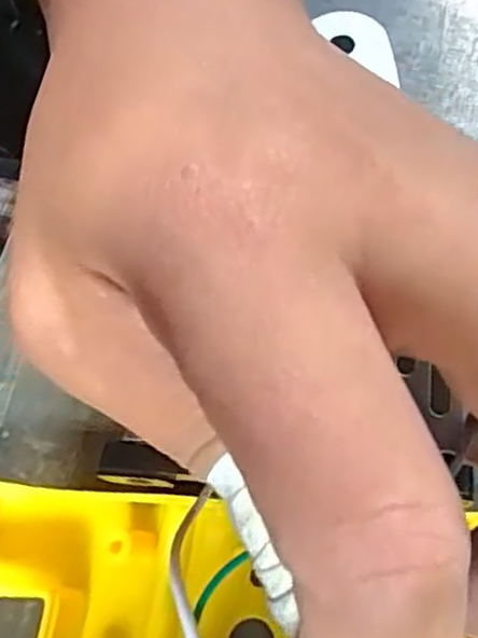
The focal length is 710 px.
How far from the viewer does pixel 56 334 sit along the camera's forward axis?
11.6 centimetres

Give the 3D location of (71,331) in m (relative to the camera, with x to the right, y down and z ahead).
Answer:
(-0.024, 0.001, 0.115)

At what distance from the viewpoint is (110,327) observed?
4.51 inches

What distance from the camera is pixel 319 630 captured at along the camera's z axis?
3.06 inches

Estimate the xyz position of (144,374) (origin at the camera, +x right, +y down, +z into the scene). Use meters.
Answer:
(-0.013, 0.007, 0.115)

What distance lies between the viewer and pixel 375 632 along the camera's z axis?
0.242 feet

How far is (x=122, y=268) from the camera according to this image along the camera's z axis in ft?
0.313

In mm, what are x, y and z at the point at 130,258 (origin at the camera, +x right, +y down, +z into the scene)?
(-13, -8, 93)

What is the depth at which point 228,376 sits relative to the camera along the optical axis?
8.2cm

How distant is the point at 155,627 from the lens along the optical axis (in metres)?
0.180

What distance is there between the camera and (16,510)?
0.642ft

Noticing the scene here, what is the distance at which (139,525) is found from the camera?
0.619ft
